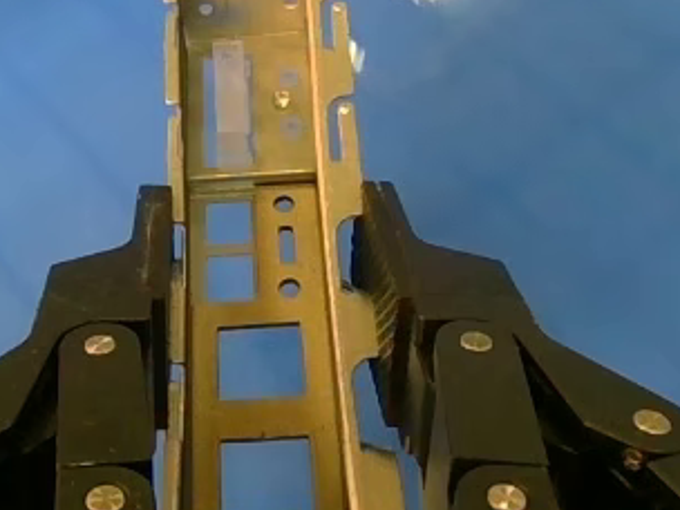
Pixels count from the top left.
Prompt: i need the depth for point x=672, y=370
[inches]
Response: approx. 7.7 inches

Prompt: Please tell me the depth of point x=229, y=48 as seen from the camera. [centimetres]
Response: approx. 17.9 centimetres

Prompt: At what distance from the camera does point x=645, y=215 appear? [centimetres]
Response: approx. 21.6 centimetres

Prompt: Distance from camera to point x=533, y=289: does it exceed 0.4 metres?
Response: nope

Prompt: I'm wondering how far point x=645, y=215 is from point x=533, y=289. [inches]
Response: approx. 1.2 inches

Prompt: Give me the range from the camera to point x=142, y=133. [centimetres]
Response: approx. 22.7 centimetres

